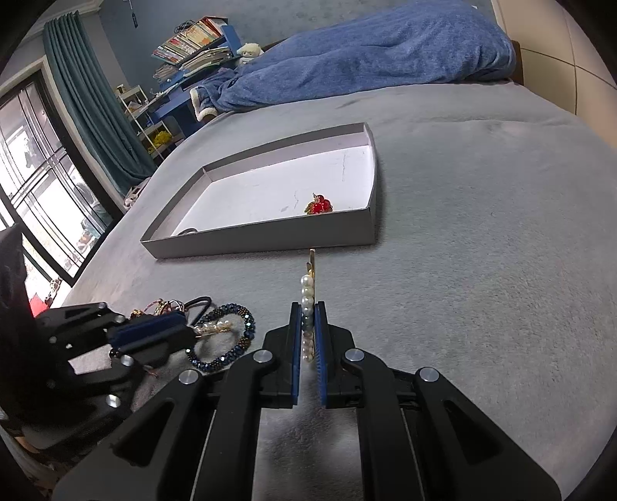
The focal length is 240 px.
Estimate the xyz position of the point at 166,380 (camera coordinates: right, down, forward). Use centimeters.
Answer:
(-11.7, 10.7, 15.2)

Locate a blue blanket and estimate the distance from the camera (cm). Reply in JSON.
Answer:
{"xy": [366, 58], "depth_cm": 62.8}

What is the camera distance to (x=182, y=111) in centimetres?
154.4

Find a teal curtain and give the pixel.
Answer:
(89, 116)

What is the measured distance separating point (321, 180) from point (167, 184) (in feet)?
1.561

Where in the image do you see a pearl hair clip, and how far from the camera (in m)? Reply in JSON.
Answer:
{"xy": [307, 293], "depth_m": 0.113}

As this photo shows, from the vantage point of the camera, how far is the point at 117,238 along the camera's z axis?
42.5cm

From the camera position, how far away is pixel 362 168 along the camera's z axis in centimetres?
26.1

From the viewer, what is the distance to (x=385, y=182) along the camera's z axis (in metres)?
0.236

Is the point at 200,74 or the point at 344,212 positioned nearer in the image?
the point at 344,212

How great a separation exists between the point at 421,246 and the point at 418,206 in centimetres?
4.9

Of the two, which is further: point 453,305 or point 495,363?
point 453,305

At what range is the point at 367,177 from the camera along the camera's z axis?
24.6 centimetres

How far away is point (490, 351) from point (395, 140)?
0.304 metres

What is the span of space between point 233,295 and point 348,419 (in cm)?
13.7

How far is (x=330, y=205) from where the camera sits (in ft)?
0.707

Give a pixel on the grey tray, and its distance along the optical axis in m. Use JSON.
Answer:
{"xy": [270, 241], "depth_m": 0.205}

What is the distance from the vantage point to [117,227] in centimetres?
48.0

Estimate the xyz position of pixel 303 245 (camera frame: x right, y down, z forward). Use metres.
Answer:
(-0.002, -0.006, 0.201)

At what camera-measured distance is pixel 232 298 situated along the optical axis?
0.636 ft

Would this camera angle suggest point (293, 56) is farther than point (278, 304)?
Yes
